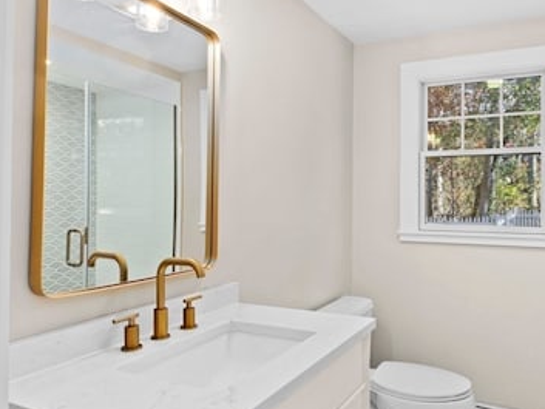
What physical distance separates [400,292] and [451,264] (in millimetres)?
351

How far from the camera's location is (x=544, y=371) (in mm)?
2361

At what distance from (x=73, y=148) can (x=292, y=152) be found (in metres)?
1.16

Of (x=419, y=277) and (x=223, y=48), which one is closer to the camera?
(x=223, y=48)

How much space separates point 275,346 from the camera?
1509 millimetres

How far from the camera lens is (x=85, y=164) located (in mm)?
1335

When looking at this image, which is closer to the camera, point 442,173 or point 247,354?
point 247,354

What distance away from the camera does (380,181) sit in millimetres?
2853

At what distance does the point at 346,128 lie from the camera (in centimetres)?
285

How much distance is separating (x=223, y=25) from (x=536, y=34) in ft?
5.61

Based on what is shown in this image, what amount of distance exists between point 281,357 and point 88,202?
662 mm

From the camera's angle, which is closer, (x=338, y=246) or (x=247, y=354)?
(x=247, y=354)

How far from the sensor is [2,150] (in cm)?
55

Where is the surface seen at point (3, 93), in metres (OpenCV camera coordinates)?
(-0.29, -0.12, 0.55)

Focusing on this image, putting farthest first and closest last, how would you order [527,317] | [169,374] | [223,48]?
[527,317] → [223,48] → [169,374]

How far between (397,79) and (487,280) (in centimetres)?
129

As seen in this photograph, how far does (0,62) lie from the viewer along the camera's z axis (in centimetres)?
55

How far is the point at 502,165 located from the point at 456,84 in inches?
22.1

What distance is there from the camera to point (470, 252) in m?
2.57

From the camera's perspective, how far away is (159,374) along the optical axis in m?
1.31

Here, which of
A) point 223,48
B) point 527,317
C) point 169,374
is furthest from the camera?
point 527,317

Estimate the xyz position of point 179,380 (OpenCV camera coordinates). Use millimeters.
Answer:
(-247, 484, 1358)

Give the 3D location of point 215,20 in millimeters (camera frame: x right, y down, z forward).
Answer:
(-200, -671, 1752)
